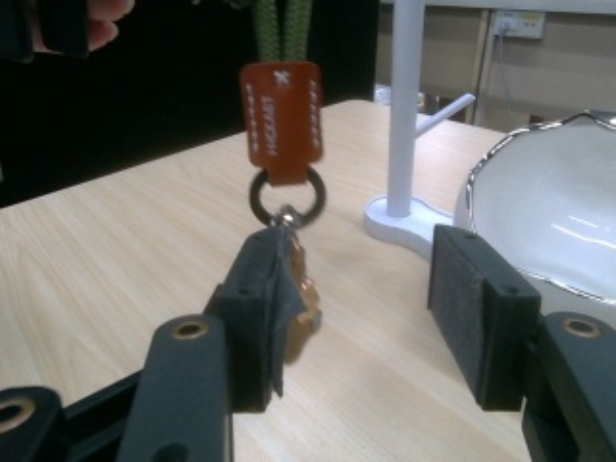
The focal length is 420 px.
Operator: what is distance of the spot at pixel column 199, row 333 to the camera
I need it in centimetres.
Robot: 6.5 centimetres
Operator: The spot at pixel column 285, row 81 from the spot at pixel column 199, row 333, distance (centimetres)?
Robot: 8.9 centimetres
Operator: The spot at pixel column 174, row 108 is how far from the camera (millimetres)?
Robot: 738 millimetres
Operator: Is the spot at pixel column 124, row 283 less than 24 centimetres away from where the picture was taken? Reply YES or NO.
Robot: NO
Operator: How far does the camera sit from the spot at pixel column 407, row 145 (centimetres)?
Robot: 31.6 centimetres
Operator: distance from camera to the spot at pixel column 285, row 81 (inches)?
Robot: 5.1 inches
